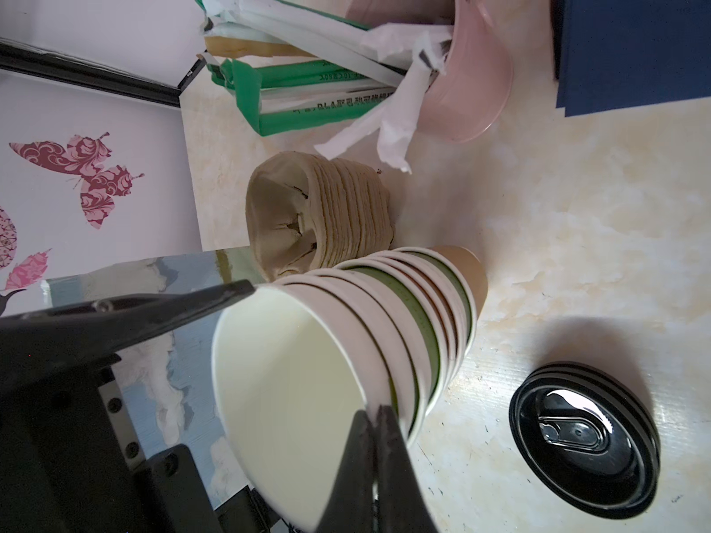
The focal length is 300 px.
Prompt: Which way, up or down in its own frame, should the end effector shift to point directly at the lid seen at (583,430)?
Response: It's down.

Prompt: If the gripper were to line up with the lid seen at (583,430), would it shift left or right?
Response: Right for the lid seen at (583,430).

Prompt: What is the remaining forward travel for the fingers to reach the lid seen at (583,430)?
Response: I'd say 86 millimetres.

